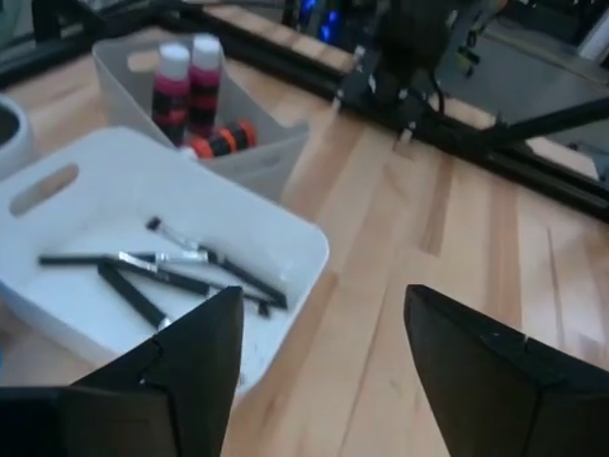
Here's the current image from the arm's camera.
Query: What is the full left/right, up/down, forward/back move of the jaws toward the magenta paint bottle seen at (170, 84) (metres)? A rough figure will do.
Result: left by 0.12 m, up by 0.05 m, forward by 0.31 m
Query: side-to-side offset of the white tray seen at (136, 183) from fingertips
Measure in metres. A rough figure will do.
Result: left by 0.14 m
Query: distance from camera to the white tray seen at (136, 183) (metres)? A rough figure will do.
Result: 0.34 m
Query: In the left-right direction, how far is the white cap seen at (173, 52) from the fingers (metres)? A rough figure will do.
Result: left by 0.12 m
Query: To point my fingers straight at the white cap seen at (173, 52), up or down in my image?
Result: up
